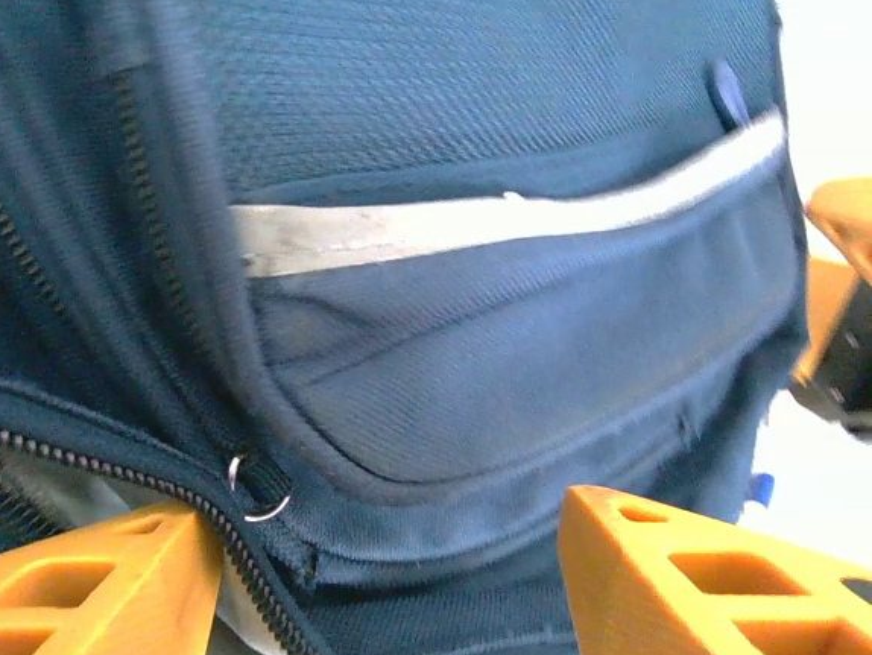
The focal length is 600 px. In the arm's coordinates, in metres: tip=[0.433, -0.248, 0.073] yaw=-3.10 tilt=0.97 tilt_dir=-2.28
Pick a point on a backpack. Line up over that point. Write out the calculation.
Backpack: at (344, 246)
Spot straight below the gripper: (333, 514)
Error right in the image: about -0.012 m
Error up in the image: about 0.043 m
Image right, in the arm's axes = (cos(yaw), sin(yaw)) = (cos(-3.10), sin(-3.10)) = (-0.999, -0.042)
Image up, in the arm's axes = (-sin(yaw), cos(yaw)) = (0.042, -0.999)
Move = error right * image right + error up * image up = -0.012 * (-0.999, -0.042) + 0.043 * (0.042, -0.999) = (0.014, -0.042) m
Goal = tip + move = (0.433, -0.248) + (0.014, -0.042) = (0.447, -0.290) m
Length of the move = sqrt(0.014^2 + (-0.042)^2) = 0.044 m
Lined up before the move (within 0.02 m)? 0.044 >= 0.02, so no
